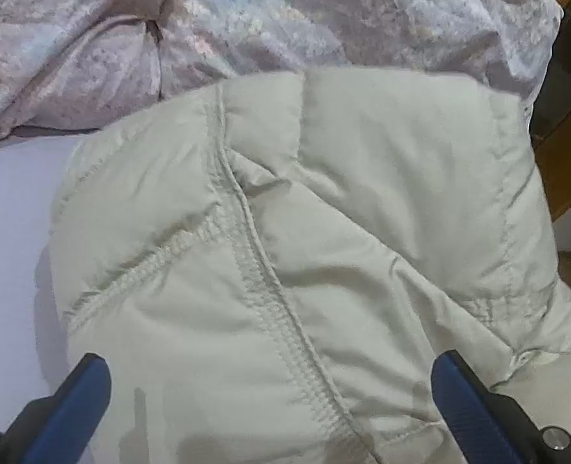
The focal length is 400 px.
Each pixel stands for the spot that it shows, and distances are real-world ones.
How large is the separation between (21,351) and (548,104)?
5.691ft

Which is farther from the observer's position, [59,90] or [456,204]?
[59,90]

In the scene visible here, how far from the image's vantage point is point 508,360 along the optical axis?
139 mm

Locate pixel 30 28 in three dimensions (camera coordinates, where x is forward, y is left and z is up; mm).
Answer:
(278, 233, 192)

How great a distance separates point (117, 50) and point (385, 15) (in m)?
0.280

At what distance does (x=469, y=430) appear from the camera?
0.274ft

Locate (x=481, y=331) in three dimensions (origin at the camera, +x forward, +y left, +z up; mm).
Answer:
(139, -77, -38)

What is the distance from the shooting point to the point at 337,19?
1.258 ft

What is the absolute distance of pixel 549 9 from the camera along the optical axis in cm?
49.7

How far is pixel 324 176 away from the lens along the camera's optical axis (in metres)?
0.157

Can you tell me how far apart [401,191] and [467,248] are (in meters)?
0.035

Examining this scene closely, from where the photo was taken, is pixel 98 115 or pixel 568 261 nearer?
pixel 98 115

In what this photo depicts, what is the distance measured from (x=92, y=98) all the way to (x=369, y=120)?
1.001 ft

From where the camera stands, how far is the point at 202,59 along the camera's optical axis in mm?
363

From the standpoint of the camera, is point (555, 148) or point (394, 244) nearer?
point (394, 244)

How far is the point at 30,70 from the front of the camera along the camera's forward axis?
0.964 feet

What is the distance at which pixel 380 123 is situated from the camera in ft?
0.511

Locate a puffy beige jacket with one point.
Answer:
(309, 292)
